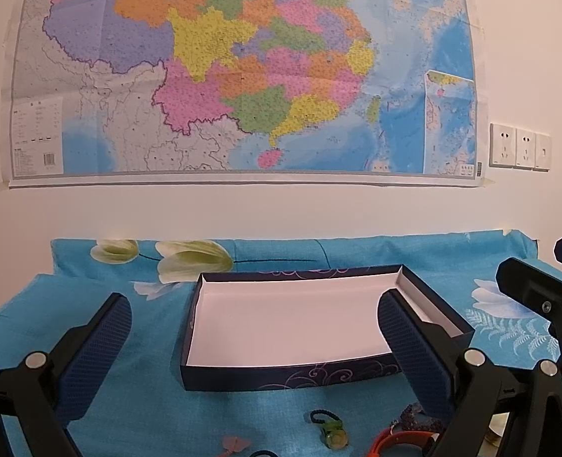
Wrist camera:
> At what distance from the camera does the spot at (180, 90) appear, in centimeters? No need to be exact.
around 42 cm
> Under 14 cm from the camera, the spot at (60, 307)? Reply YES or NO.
NO
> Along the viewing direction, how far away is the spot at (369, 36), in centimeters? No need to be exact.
around 43 cm
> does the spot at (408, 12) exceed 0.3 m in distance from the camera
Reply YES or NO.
YES
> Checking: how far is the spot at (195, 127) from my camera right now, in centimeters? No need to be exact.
around 44 cm
